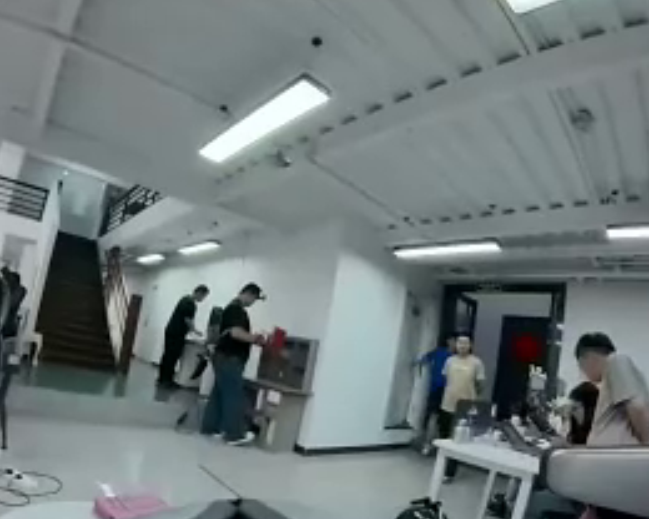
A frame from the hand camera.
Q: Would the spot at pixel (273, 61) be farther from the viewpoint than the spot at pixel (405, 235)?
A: No.
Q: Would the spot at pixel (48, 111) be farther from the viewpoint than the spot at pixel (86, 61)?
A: Yes.
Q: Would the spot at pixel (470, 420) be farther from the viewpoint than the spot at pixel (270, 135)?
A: No.
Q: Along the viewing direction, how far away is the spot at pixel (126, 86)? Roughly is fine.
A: Estimated at 2.5 m.
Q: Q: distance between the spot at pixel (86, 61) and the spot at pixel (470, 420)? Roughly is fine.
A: I get 3.5 m.
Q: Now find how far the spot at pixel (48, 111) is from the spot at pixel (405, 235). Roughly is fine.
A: Estimated: 4.1 m.
